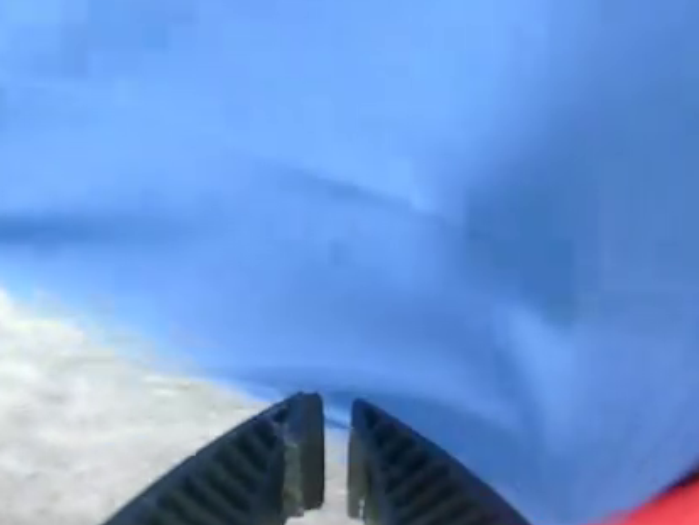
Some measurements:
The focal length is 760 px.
What is the depth value of pixel [436, 483]? Measure in centimeters. Tell me briefly. Answer: Looks like 10.7 cm.
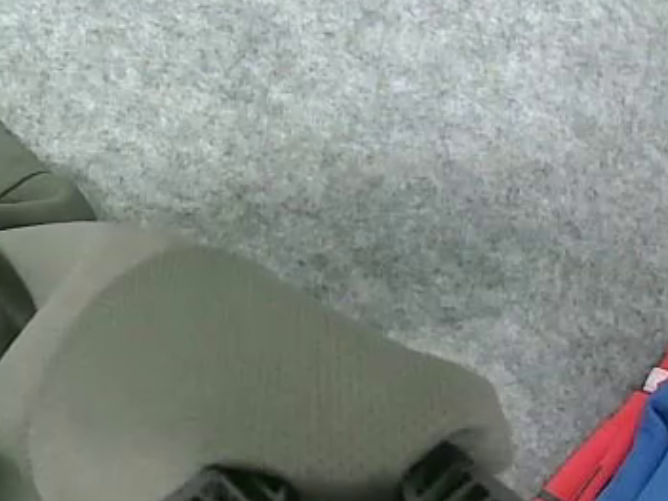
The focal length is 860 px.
What is the depth value of pixel [589, 237]? Measure in centimeters. Tell me briefly. Answer: Looks like 33.0 cm.
